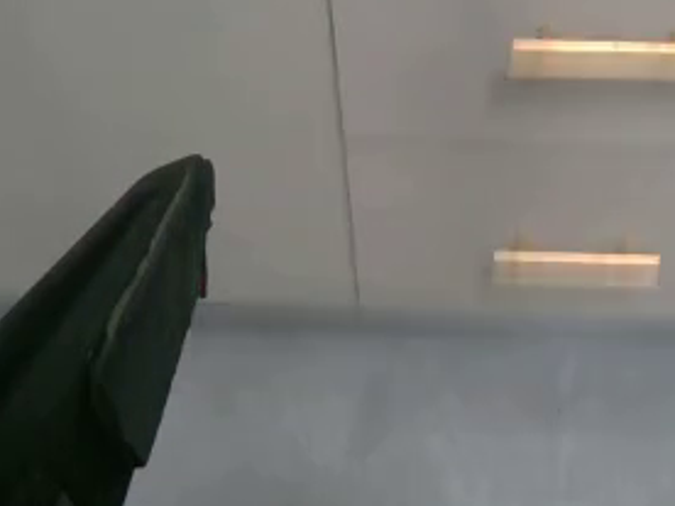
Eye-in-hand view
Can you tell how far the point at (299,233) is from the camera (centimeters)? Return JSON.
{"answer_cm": 79}
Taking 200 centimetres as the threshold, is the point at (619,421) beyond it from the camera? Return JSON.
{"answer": false}
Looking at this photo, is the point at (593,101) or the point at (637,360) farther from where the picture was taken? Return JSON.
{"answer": "point at (637,360)"}
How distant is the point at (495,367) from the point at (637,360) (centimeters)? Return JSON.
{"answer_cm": 16}
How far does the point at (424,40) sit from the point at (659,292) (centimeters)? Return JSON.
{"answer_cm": 40}
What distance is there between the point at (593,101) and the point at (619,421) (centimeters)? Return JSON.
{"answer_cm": 37}
